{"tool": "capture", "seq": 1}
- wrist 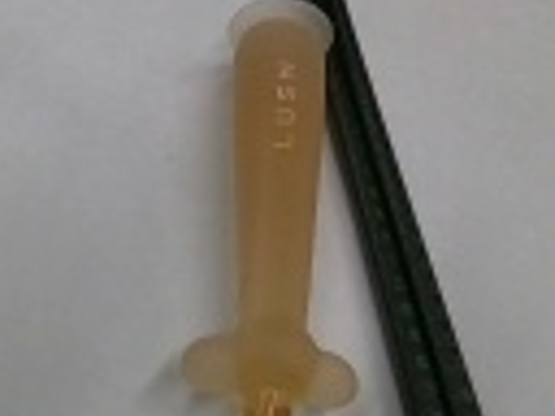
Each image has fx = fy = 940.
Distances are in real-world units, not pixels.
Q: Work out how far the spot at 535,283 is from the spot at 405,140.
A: Approx. 1.5 inches
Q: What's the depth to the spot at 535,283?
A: Approx. 6.9 inches
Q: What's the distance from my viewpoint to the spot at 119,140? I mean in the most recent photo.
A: Approx. 7.0 inches
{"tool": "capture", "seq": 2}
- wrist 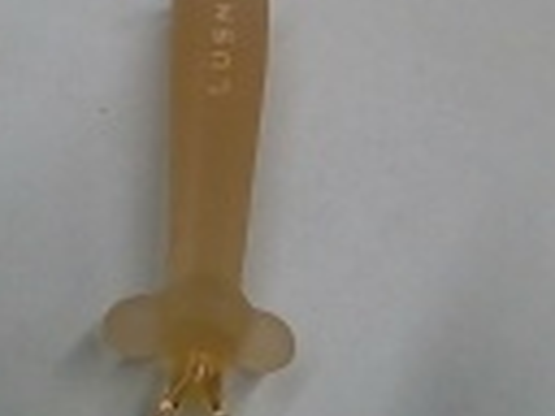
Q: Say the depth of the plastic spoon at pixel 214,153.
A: Approx. 5.8 inches
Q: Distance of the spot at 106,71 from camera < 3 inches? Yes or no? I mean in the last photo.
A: No
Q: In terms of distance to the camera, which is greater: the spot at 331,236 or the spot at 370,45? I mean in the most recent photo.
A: The spot at 370,45
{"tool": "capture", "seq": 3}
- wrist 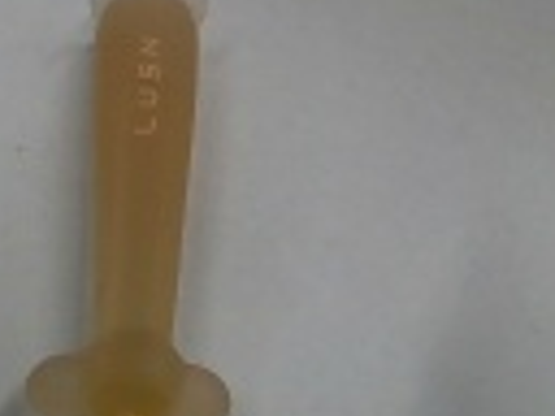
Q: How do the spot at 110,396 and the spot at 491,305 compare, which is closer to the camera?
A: The spot at 110,396
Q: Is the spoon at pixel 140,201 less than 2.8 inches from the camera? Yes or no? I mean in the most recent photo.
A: No
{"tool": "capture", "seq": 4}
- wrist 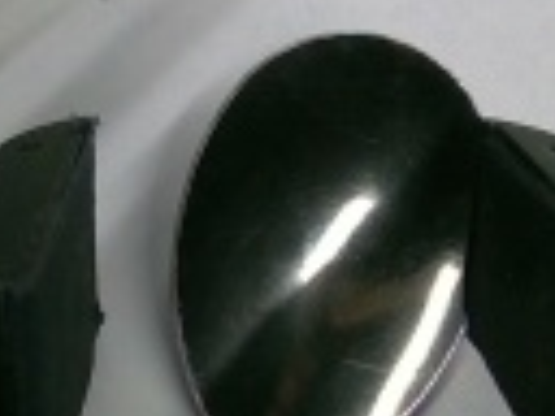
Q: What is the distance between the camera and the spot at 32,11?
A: Approx. 4.9 inches
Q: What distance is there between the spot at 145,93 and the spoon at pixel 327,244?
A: Approx. 1.6 inches
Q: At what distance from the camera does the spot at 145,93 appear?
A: Approx. 4.9 inches
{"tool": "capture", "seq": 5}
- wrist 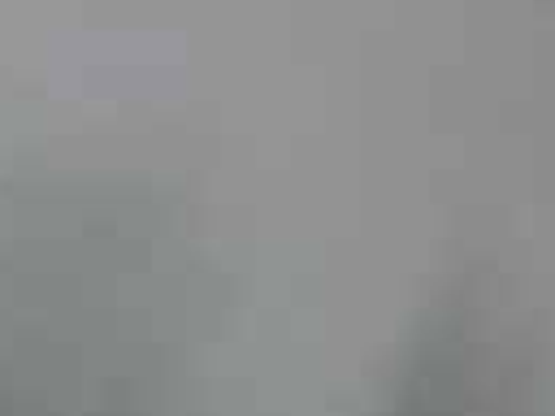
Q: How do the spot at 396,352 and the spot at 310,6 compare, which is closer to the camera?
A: The spot at 396,352
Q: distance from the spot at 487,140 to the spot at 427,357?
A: Approx. 2.0 inches
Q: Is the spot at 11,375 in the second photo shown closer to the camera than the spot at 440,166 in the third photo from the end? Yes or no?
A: Yes
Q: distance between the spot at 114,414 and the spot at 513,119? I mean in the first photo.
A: Approx. 4.1 inches
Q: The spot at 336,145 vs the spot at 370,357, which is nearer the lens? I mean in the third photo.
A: The spot at 370,357
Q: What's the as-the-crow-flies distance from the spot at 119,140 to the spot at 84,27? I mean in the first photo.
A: Approx. 1.2 inches
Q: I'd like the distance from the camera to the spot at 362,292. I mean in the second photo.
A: Approx. 6.0 inches
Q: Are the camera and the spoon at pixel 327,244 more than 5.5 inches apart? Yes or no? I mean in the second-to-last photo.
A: No
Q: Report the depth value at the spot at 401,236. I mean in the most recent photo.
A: Approx. 6.5 inches
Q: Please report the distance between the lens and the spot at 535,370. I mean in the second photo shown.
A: Approx. 5.9 inches
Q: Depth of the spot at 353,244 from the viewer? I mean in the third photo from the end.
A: Approx. 6.1 inches
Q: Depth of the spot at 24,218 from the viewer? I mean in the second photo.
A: Approx. 5.9 inches
